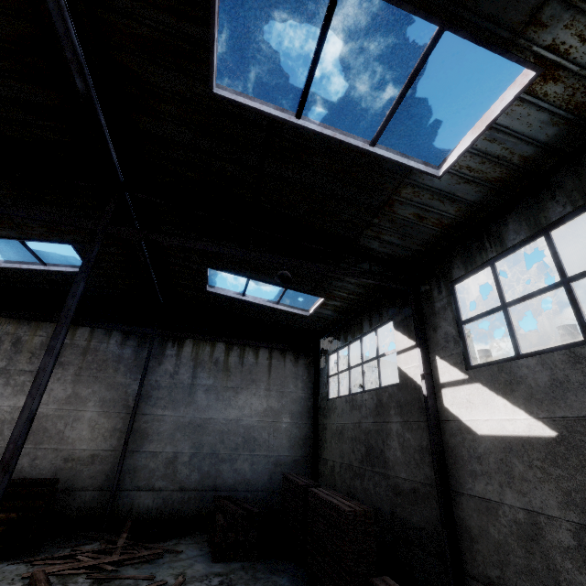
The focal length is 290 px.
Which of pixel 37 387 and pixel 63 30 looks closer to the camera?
pixel 63 30

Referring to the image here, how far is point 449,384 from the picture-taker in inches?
261

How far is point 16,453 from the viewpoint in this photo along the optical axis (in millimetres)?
4629

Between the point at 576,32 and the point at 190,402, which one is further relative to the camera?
the point at 190,402

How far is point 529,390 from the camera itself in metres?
4.93

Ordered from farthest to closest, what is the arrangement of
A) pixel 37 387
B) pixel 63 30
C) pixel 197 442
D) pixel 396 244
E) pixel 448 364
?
pixel 197 442 > pixel 396 244 > pixel 448 364 > pixel 37 387 > pixel 63 30

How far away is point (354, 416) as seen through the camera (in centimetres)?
1055

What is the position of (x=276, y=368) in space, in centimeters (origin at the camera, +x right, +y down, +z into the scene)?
(-83, 372, 1441)

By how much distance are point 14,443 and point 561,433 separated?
8373 mm

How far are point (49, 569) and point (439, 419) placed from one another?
1030cm

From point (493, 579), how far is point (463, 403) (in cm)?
283

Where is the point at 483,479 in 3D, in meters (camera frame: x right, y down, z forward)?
(3.56, 3.48, 5.47)

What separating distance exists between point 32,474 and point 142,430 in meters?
3.63

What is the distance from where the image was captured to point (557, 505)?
431 centimetres

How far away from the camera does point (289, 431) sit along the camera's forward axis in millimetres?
13422

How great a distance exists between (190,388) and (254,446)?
3.75m

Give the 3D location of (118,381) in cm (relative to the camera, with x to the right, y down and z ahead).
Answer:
(-738, 374, 1240)

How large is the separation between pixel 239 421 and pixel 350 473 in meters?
5.23

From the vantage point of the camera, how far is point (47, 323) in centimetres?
1255

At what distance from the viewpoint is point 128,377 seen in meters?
12.6

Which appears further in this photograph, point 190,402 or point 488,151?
point 190,402

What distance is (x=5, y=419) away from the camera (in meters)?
10.9

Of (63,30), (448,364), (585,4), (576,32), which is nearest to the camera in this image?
(585,4)
